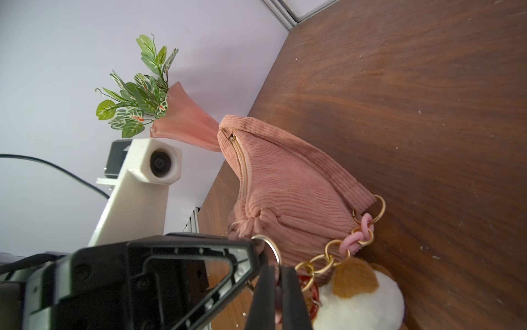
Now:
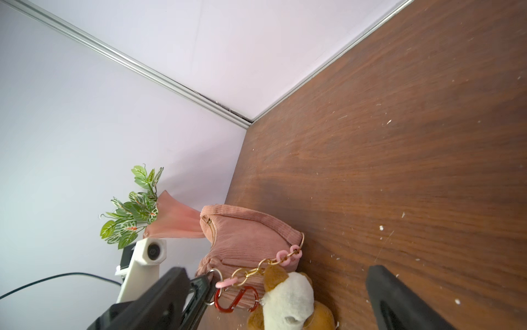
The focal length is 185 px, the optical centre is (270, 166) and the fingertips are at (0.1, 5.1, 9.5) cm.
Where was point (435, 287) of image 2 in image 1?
out of view
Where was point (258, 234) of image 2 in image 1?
[312, 176]
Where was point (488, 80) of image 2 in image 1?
out of view
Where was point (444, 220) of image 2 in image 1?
out of view
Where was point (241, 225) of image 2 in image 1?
[281, 155]
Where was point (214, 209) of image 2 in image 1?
[241, 122]
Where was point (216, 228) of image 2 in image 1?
[246, 151]
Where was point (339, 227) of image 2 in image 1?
[456, 212]
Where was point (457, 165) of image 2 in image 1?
out of view
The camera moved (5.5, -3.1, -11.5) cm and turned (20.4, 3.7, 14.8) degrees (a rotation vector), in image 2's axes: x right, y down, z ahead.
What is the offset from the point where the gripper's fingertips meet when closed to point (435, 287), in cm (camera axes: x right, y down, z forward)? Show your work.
In image 1: out of view, so can't triangulate
Estimated depth ≈ 15.5 cm
Right of the camera ≈ 13.9 cm
Down from the camera ≈ 9.5 cm
From the fingertips = (right, down, depth) - fingertips = (13.9, 9.5, 15.5) - (0.1, 5.1, 9.5) = (13.8, 4.4, 6.0) cm
Between the fingers? no
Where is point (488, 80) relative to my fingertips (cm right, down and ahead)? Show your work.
In image 1: out of view, so can't triangulate
Estimated depth ≈ 17.7 cm
Right of the camera ≈ 21.0 cm
Down from the camera ≈ -7.8 cm
From the fingertips = (right, down, depth) - fingertips = (21.0, -7.8, 17.7) - (0.1, 5.1, 9.5) = (20.9, -12.9, 8.2) cm
Between the fingers? no
